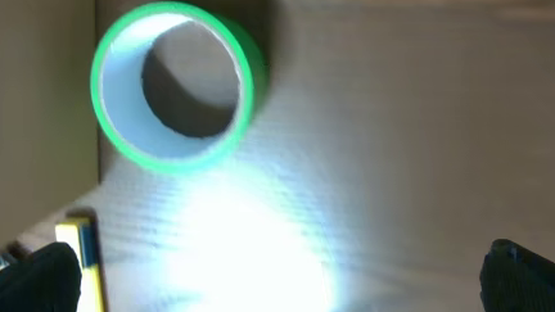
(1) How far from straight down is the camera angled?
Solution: ~17°.
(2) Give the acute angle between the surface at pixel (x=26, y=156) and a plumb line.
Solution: ~2°.
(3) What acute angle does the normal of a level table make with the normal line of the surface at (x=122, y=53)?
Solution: ~89°.
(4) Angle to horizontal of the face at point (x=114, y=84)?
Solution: ~88°.
